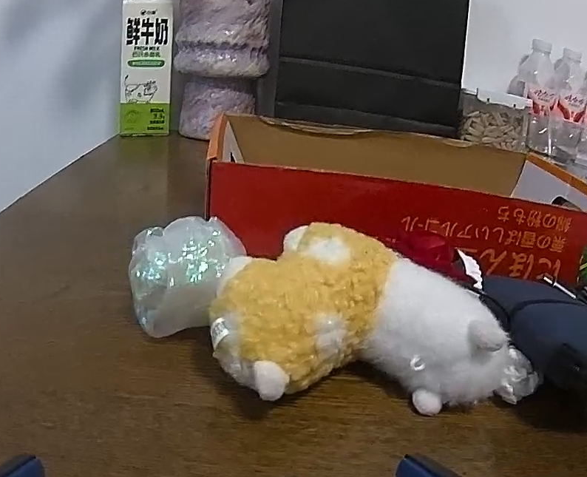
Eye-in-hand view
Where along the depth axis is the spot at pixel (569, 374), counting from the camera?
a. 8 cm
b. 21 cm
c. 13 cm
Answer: b. 21 cm
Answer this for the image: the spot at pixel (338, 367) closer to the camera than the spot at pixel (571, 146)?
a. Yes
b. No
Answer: a. Yes
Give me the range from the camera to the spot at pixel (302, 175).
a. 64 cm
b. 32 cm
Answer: b. 32 cm
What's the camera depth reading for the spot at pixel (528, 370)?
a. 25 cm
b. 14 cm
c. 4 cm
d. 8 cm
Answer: a. 25 cm
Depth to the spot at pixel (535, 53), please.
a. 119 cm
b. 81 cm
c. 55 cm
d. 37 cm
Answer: b. 81 cm
